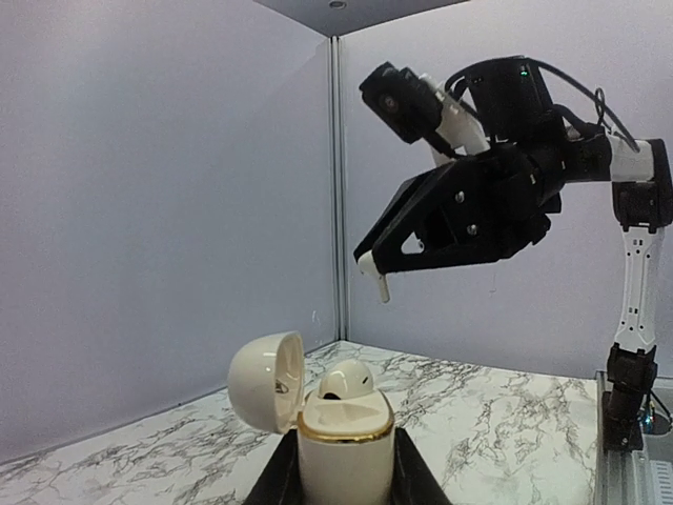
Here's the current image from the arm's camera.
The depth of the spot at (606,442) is forty centimetres.
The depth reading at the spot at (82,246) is forty-nine centimetres.
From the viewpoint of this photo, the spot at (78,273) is forty-nine centimetres away.
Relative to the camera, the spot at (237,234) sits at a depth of seventy-six centimetres.
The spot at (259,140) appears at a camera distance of eighty centimetres.
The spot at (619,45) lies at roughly fifty-two centimetres from the camera.
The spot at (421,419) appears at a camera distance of fifty-seven centimetres.
